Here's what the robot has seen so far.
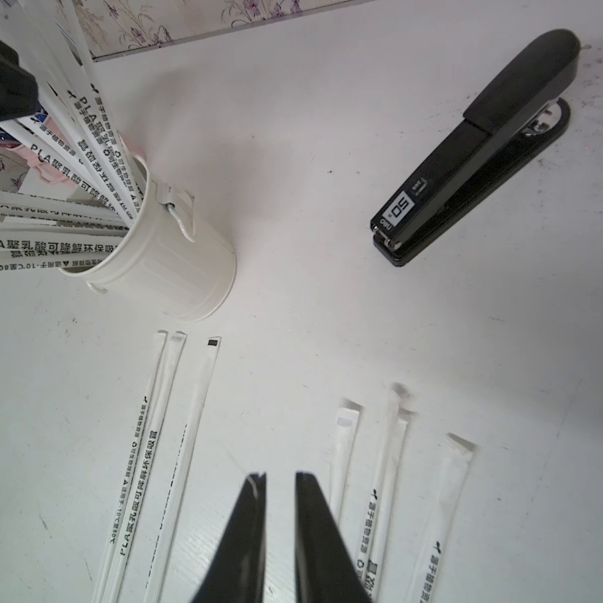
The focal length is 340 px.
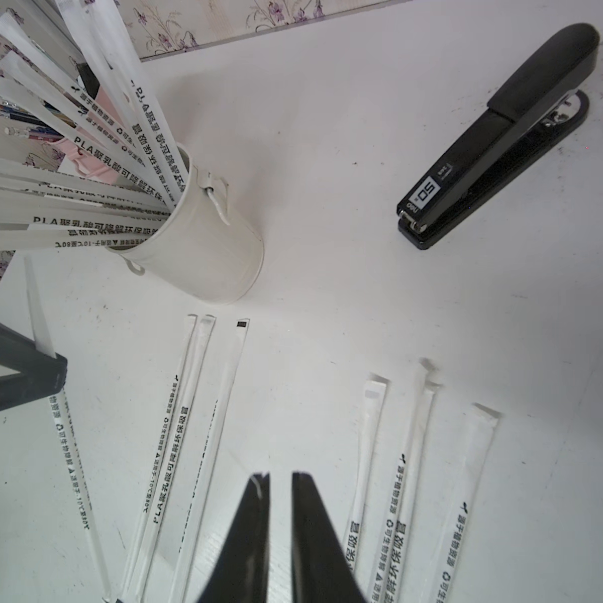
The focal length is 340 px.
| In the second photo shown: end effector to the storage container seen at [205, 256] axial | 197 mm |
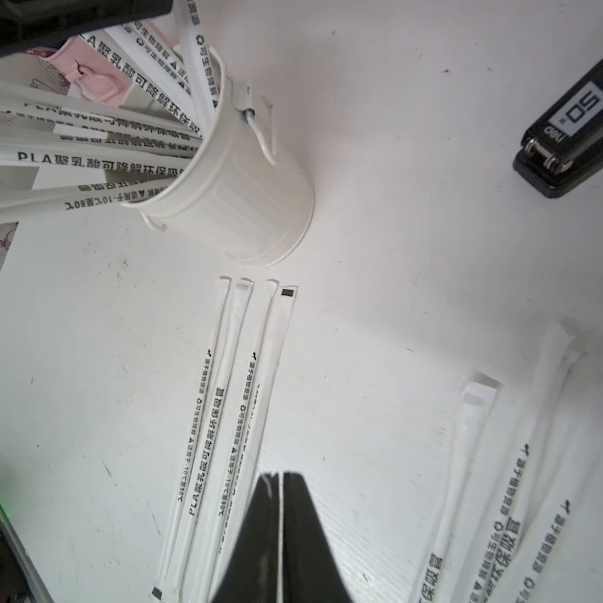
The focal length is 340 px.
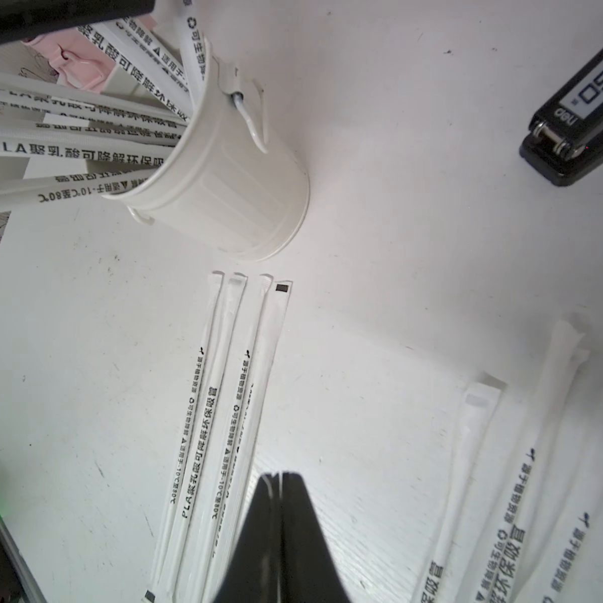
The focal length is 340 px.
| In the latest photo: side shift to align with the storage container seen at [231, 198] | left 25 mm |
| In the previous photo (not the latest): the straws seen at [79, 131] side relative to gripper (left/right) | left |
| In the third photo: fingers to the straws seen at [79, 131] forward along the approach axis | 155 mm |
